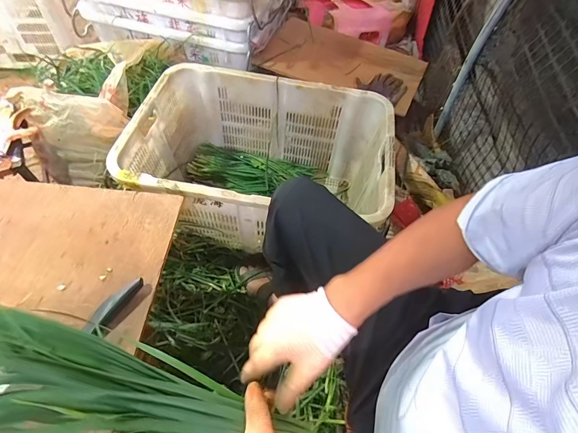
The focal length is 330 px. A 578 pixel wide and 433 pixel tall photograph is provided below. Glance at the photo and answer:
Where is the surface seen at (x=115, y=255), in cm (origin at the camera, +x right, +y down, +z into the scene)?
(-31.0, 6.9, 58.4)

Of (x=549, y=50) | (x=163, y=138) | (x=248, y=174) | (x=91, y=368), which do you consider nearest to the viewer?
(x=91, y=368)

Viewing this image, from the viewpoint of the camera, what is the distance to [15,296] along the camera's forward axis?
0.523 m

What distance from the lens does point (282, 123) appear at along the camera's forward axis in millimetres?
1121

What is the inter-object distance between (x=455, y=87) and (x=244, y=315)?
3.257 ft

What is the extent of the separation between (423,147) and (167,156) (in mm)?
886

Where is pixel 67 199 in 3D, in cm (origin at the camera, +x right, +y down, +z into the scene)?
(-43.0, -3.3, 63.4)

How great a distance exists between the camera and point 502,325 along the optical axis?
28.3 centimetres

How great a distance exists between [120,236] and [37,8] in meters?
1.417

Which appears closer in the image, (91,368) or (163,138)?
(91,368)

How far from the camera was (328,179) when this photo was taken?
1.263 meters

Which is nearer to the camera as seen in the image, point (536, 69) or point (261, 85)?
point (536, 69)

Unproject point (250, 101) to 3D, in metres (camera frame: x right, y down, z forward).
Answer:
(-0.126, -0.376, 1.065)

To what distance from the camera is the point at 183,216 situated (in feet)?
2.822

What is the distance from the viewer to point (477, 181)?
42.59 inches

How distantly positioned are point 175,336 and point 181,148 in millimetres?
697

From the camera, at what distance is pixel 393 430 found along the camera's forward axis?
0.356 meters

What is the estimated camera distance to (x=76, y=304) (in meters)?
0.531

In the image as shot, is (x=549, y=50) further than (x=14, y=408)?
Yes

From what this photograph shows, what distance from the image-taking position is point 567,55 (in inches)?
26.54

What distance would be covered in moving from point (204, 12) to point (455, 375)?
1.160 metres

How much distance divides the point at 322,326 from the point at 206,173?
35.61 inches

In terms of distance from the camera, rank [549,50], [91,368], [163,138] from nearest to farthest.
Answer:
[91,368]
[549,50]
[163,138]
